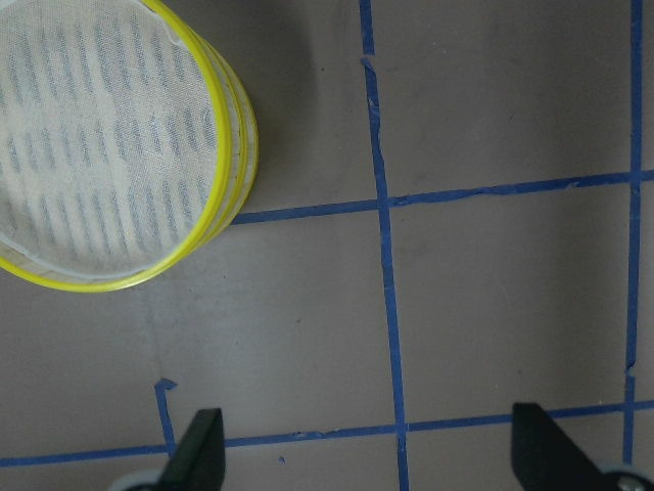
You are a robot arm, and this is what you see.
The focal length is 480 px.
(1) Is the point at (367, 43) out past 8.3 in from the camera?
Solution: Yes
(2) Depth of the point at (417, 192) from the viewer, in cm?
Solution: 44.4 cm
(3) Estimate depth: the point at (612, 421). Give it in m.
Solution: 0.488 m
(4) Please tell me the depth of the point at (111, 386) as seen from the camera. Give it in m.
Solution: 0.490 m
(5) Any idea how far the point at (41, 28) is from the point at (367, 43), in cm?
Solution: 25.3 cm
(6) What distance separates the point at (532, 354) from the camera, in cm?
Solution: 47.4 cm
